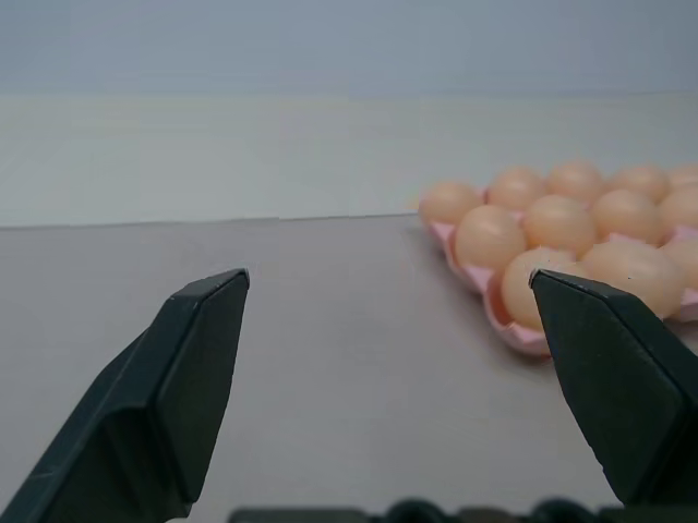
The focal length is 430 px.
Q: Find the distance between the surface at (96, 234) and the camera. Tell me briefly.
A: Somewhere near 28.4 centimetres.
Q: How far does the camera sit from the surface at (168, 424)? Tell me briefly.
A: Approximately 6.1 centimetres.
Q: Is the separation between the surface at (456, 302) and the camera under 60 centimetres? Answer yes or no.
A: yes
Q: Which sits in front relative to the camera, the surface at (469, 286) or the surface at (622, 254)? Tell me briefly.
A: Closer: the surface at (622, 254)
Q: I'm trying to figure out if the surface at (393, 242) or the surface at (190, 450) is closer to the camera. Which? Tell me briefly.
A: Should be the surface at (190, 450).
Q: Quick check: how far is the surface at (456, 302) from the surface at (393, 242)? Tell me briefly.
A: roughly 6.8 centimetres
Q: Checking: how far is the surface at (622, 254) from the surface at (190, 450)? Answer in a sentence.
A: My estimate is 20.4 centimetres.
